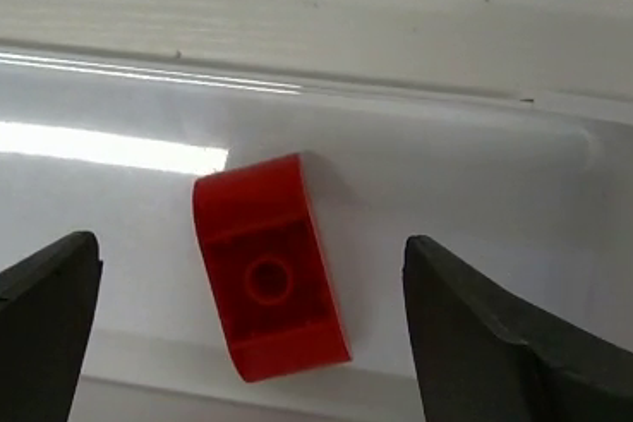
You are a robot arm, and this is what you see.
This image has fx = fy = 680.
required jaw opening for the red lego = 3cm
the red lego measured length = 6cm
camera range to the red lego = 18cm
